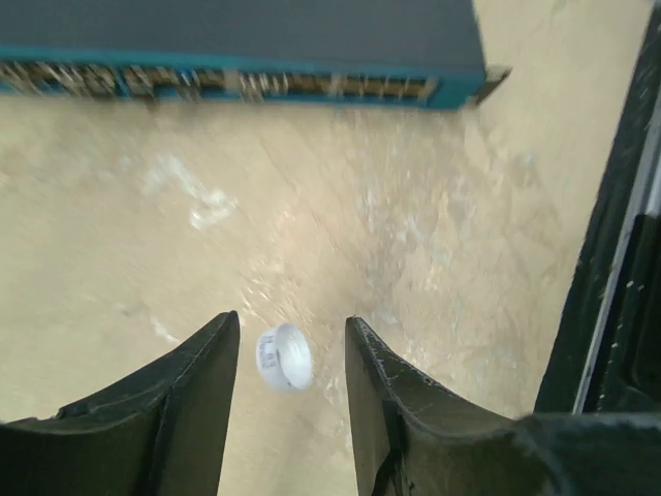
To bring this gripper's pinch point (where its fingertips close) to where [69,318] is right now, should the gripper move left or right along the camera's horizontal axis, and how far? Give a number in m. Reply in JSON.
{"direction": "left", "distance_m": 0.137}

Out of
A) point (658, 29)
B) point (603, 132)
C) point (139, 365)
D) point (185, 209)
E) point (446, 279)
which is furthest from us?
point (658, 29)

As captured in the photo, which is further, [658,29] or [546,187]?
[658,29]

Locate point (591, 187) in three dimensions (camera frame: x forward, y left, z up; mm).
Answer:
(345, -198, 46)

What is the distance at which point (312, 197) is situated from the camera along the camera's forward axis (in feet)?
0.972

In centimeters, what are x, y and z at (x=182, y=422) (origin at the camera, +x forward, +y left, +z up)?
(8.1, 2.8, -3.2)

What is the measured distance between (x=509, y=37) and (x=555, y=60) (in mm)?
42

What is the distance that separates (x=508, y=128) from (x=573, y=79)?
8.1 cm

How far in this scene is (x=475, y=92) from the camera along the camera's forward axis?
32.1 cm

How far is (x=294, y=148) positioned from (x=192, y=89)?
0.246 feet

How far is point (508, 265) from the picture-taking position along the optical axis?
315mm

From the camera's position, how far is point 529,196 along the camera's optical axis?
0.332 m

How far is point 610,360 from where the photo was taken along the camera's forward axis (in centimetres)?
31.2

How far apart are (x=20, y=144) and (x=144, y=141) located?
7.3 cm

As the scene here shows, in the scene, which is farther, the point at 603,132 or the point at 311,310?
the point at 603,132

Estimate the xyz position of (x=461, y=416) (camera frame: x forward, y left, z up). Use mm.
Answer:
(71, -21, -27)

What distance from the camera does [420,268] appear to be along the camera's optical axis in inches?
11.85

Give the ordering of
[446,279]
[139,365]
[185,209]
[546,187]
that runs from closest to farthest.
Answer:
[139,365] → [185,209] → [446,279] → [546,187]

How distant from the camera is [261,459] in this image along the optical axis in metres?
0.254

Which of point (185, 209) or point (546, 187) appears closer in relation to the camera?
point (185, 209)

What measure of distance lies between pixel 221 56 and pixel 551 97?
25.7 centimetres

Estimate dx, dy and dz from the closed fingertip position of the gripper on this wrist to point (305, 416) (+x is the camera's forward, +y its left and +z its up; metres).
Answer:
(0.116, 0.002, -0.075)

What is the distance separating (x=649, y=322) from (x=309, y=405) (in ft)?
0.792

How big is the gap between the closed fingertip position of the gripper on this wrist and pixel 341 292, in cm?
14.0

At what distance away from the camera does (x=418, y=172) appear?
1.040 feet

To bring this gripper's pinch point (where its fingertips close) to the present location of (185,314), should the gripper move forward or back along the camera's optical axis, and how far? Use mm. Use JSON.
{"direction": "forward", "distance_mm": 115}

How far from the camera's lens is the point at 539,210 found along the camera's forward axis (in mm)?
331
